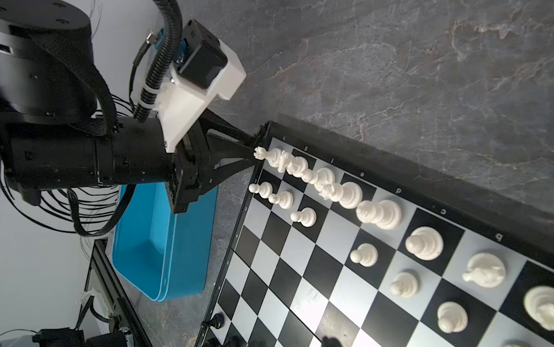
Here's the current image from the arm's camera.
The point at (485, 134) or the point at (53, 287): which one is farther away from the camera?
point at (53, 287)

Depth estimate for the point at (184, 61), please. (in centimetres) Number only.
20.6

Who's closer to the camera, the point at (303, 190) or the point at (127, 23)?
point at (303, 190)

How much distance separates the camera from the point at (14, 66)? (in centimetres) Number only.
16.8

